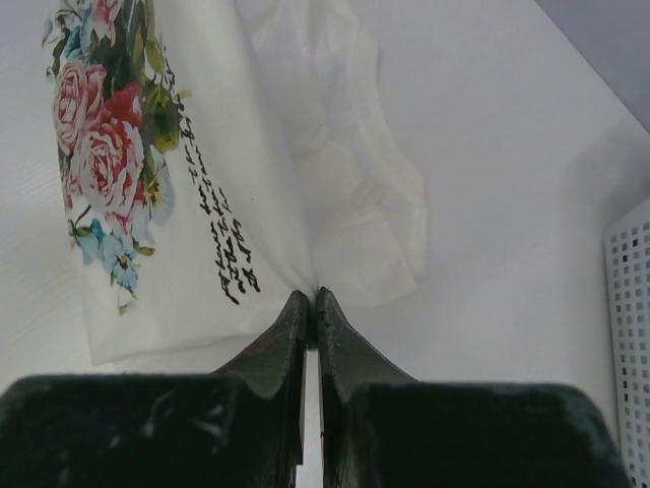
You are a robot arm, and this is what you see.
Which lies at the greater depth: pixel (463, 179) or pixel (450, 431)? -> pixel (463, 179)
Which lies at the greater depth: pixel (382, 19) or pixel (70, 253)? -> pixel (382, 19)
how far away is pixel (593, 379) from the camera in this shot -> 0.346 m
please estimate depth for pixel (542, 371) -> 0.338 m
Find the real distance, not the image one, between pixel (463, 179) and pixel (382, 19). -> 0.174 m
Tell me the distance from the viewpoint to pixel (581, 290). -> 0.361 m
